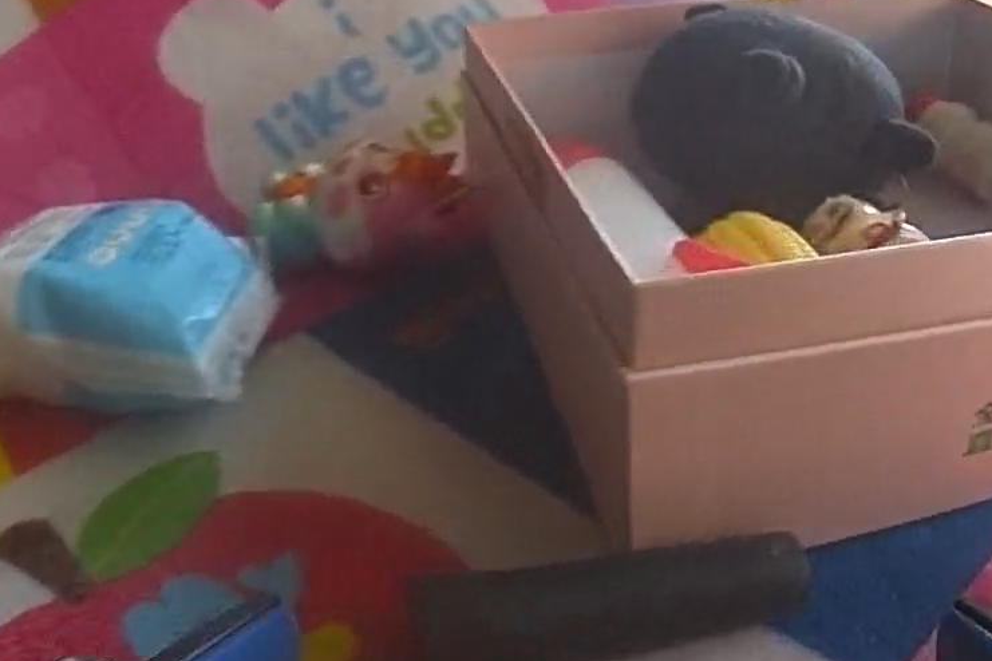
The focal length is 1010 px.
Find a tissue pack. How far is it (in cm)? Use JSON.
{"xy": [102, 308], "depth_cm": 23.0}
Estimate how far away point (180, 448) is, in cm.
24.0
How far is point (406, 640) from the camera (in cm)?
18.8
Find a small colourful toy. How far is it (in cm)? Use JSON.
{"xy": [358, 198], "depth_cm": 29.8}
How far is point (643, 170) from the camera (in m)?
0.329
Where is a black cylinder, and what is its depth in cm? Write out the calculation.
Location: (613, 594)
Edge pixels: (605, 556), (617, 654)
Span in the image = √((617 − 605)² + (654 − 556)²) = 99 px
Actual span ≈ 1.8 cm
Depth = focal length × actual span ÷ span in the image = 1010 × 1.8 ÷ 99 = 18.4 cm
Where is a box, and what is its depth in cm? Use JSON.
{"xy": [881, 399], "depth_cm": 18.7}
